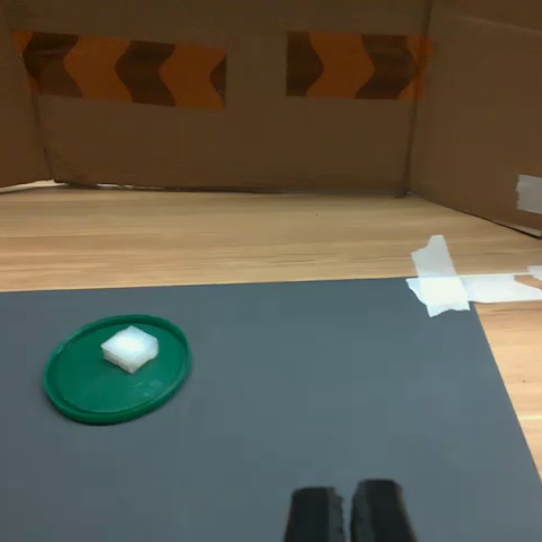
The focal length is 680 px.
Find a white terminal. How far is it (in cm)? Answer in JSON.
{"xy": [130, 347], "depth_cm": 43.6}
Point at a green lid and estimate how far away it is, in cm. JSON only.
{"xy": [87, 388], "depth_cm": 42.1}
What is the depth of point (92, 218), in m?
0.574
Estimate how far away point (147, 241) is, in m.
0.549
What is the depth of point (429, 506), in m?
0.364
